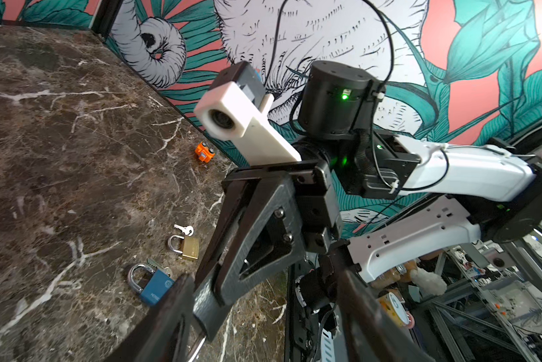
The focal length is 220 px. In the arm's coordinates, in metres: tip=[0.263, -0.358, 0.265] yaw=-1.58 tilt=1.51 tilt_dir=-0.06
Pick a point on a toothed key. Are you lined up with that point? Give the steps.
Toothed key: at (155, 265)
Going straight down, the gripper lands: below the image
Gap right in the image ≈ 0.006 m
Gap up in the image ≈ 0.146 m
Image right, in the arm's axes = (cos(yaw), sin(yaw)) = (cos(-1.58), sin(-1.58)) = (-0.009, -1.000)
Image up, in the arm's axes = (-sin(yaw), cos(yaw)) = (1.000, -0.009)
Move = gap right × image right + gap up × image up = 0.006 × (-0.009, -1.000) + 0.146 × (1.000, -0.009) = (0.146, -0.007) m
Target = tip + move = (0.263, -0.358) + (0.146, -0.007) = (0.409, -0.365) m
Distance to move = √(0.146² + (-0.007)²) = 0.146 m
Lined up (within 0.02 m)? 0.146 ≥ 0.02, so no
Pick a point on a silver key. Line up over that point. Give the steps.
Silver key: at (185, 230)
Going straight down, the gripper lands: below the image
Gap right in the image ≈ 0.028 m
Gap up in the image ≈ 0.215 m
Image right, in the arm's axes = (cos(yaw), sin(yaw)) = (cos(-1.58), sin(-1.58)) = (-0.009, -1.000)
Image up, in the arm's axes = (-sin(yaw), cos(yaw)) = (1.000, -0.009)
Move = gap right × image right + gap up × image up = 0.028 × (-0.009, -1.000) + 0.215 × (1.000, -0.009) = (0.215, -0.030) m
Target = tip + move = (0.263, -0.358) + (0.215, -0.030) = (0.478, -0.388) m
Distance to move = √(0.215² + (-0.030)²) = 0.217 m
Lined up already (within 0.02 m)? 0.217 ≥ 0.02, so no
